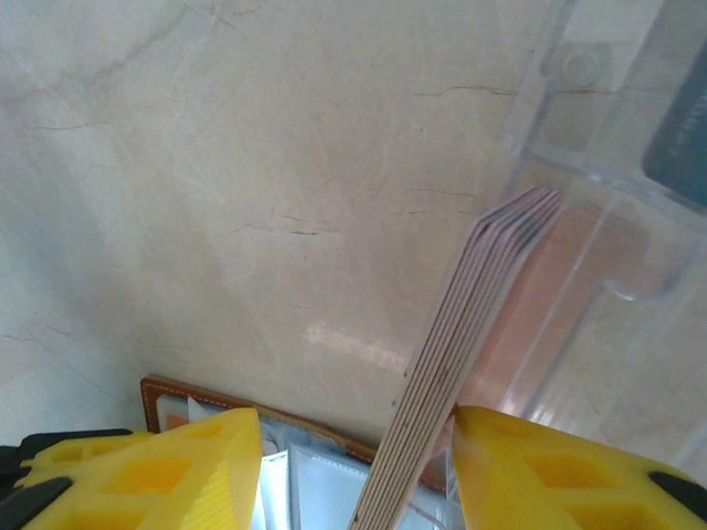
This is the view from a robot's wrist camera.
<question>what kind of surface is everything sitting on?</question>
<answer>a beige, marble-look surface</answer>
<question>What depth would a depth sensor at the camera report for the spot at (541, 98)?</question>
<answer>About 10.5 centimetres.</answer>
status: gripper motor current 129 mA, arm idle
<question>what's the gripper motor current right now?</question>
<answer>129 mA</answer>
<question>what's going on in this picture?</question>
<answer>two yellow gripper fingers are on either side of a stack of thin cards, with a clear plastic container and a brown-edged item with stitching on a marbled surface.</answer>
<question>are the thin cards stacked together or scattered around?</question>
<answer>they're stacked together in a neat pile.</answer>
